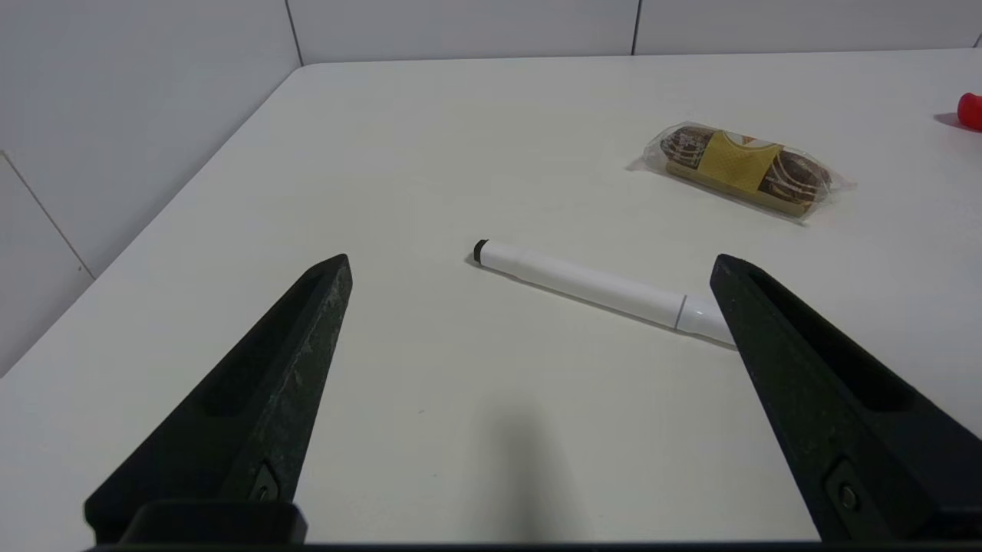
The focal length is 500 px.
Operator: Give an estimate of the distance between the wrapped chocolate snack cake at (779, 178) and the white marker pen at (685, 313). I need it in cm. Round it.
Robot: 14 cm
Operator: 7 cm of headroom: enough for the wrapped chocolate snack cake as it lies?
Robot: Yes
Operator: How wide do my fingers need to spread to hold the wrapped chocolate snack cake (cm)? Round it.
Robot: 4 cm
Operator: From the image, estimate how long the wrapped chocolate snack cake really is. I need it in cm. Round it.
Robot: 12 cm
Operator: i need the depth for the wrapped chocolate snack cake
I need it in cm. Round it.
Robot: 30 cm
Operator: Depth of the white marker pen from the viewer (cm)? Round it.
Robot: 23 cm
